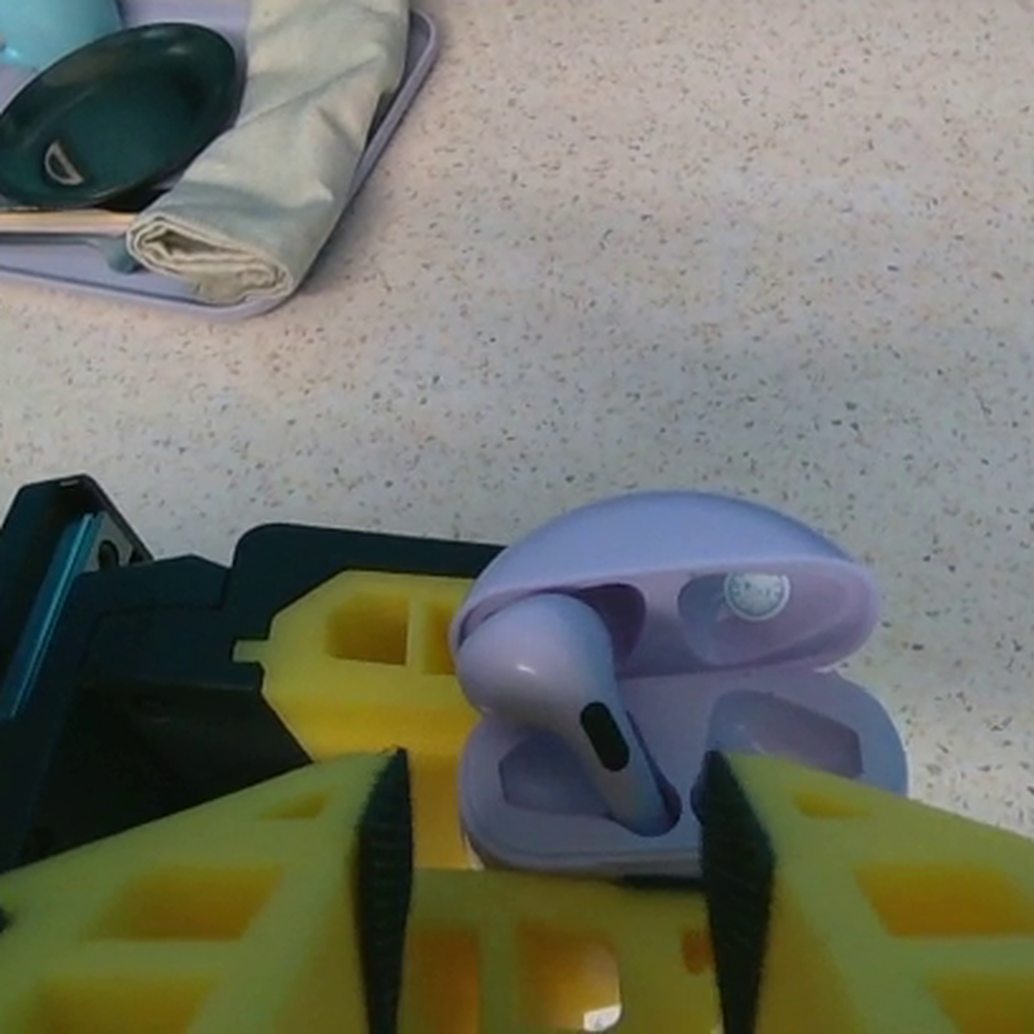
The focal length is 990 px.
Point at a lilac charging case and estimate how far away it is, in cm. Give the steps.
Position in the image: (716, 681)
Endpoints: (667, 495), (687, 873)
Span in pixels = √((687 − 667)² + (873 − 495)²) = 379 px
Physical span ≈ 3.9 cm
Distance = focal length × physical span ÷ span in pixels = 990 × 3.9 ÷ 379 = 10.2 cm
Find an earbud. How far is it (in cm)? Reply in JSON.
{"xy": [534, 668], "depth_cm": 10.2}
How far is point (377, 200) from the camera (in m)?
0.49
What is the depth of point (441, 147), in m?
0.50
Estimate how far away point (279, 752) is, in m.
0.12
